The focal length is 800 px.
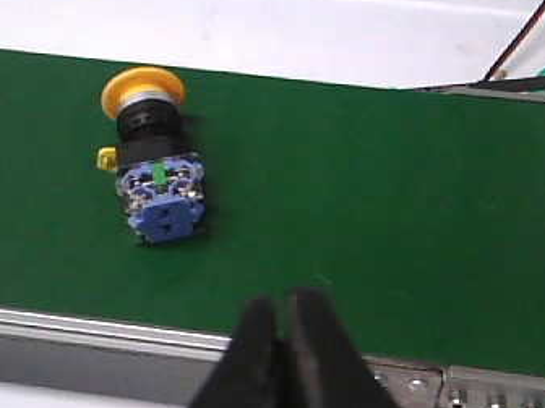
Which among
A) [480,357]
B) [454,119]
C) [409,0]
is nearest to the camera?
[480,357]

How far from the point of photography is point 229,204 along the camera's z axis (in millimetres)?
355

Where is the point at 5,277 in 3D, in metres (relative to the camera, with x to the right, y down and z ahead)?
(-0.109, 0.030, 0.331)

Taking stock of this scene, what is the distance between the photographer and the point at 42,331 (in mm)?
326

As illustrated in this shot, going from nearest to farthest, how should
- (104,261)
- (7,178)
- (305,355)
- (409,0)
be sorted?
(305,355) → (104,261) → (7,178) → (409,0)

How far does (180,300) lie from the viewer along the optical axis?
32.7cm

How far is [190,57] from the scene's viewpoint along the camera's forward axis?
1.677ft

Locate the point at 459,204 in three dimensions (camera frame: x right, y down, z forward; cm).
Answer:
(8.3, 0.0, 35.6)

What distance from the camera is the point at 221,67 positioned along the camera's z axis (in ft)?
1.661

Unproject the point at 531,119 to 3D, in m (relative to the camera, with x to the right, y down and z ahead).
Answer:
(0.126, -0.041, 0.387)

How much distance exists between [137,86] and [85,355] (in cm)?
11.8

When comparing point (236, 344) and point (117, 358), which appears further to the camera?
point (117, 358)

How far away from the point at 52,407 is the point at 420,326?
172 millimetres

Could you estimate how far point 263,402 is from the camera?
8.6 cm

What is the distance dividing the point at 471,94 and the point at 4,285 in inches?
9.29

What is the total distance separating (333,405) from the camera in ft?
0.273

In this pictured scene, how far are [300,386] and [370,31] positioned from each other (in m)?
0.462

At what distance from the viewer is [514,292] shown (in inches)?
12.94

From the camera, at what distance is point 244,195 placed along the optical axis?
0.359 meters

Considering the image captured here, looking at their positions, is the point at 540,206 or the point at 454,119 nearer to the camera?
the point at 540,206

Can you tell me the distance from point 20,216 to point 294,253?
0.394ft

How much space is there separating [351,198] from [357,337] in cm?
6.8

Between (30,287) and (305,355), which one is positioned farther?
(30,287)
